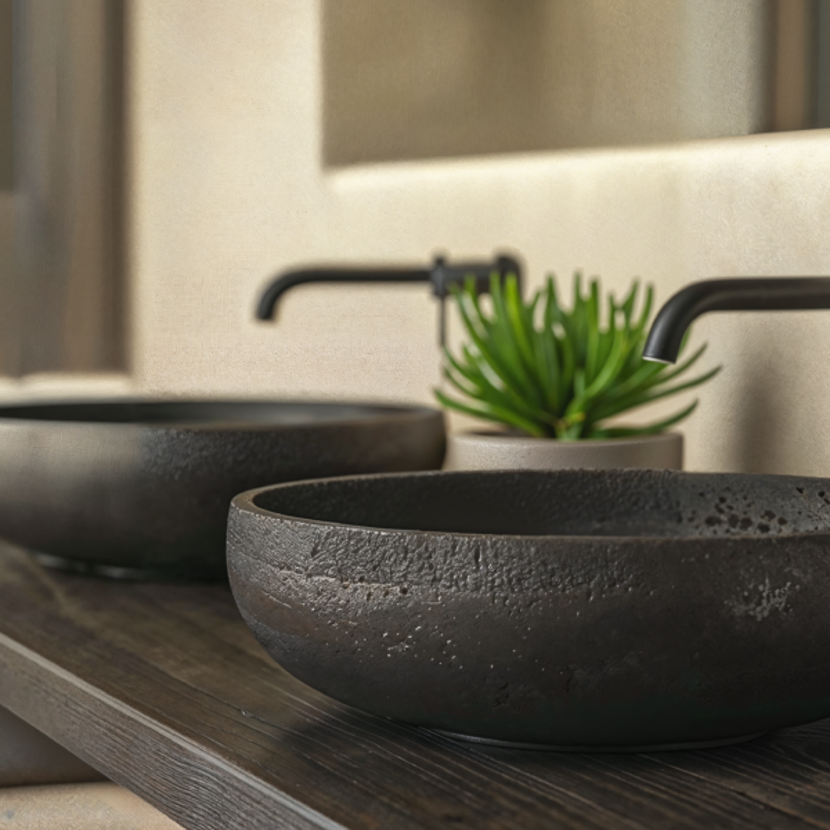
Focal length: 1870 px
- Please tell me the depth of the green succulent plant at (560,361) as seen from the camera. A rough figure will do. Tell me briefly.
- Estimated at 1.2 m.
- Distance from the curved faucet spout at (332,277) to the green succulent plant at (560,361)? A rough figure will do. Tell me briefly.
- ~0.3 m
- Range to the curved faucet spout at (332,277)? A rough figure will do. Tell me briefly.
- Roughly 1.4 m.
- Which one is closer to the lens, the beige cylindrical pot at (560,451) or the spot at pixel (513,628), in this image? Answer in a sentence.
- The spot at pixel (513,628) is nearer the lens.
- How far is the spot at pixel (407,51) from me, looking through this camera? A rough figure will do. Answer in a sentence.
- It's about 1.6 m away.
